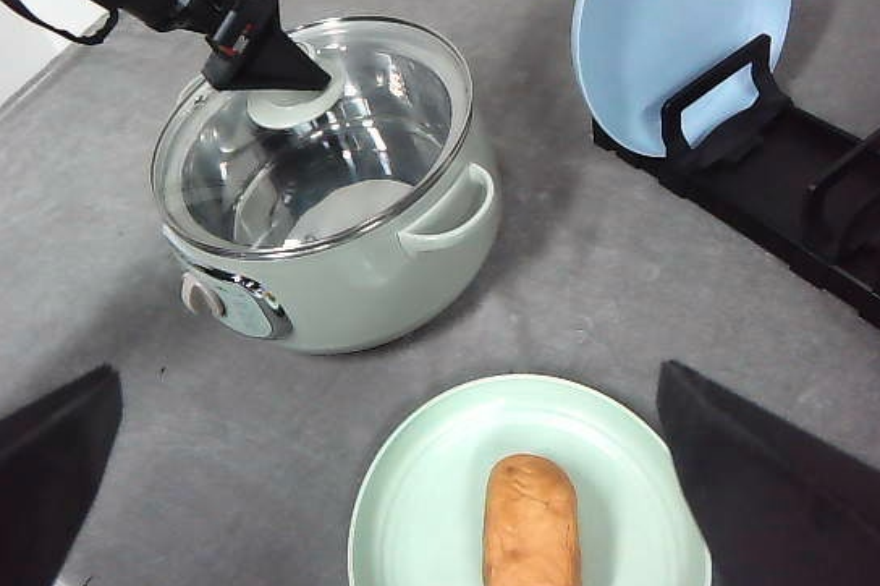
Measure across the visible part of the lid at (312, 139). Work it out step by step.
Real size ≈ 23.5 cm
Edge pixels: (165, 216), (463, 62)
Size in the image = sqrt((463 - 165)^2 + (216 - 62)^2) = 335 px
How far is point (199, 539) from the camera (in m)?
0.487
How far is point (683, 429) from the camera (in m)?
0.103
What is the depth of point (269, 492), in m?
0.495
